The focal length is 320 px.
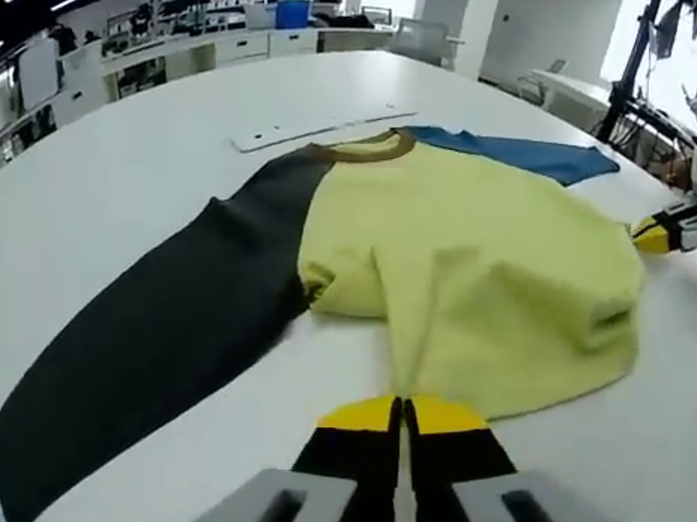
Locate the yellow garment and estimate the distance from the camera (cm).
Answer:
(476, 273), 18.7 cm

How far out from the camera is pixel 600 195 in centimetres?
33.2

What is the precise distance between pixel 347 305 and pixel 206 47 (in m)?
2.436

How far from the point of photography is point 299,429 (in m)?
0.139

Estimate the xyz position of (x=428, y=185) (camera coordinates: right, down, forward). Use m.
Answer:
(0.076, -0.073, 0.291)

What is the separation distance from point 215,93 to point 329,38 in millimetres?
2309

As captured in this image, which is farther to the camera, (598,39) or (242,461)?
(598,39)

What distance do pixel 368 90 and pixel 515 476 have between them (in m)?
0.612

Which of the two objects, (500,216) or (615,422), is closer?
(615,422)

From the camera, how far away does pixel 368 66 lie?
2.379 feet

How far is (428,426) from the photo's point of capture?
85 millimetres

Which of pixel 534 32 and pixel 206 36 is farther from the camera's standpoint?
pixel 534 32

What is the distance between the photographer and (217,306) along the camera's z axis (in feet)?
0.607

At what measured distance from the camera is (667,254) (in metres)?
0.250

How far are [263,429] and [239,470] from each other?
2.6 centimetres

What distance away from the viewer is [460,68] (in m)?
3.587

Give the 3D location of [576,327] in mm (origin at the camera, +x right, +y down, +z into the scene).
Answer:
(136, 41, 153)

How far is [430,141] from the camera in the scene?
14.36 inches
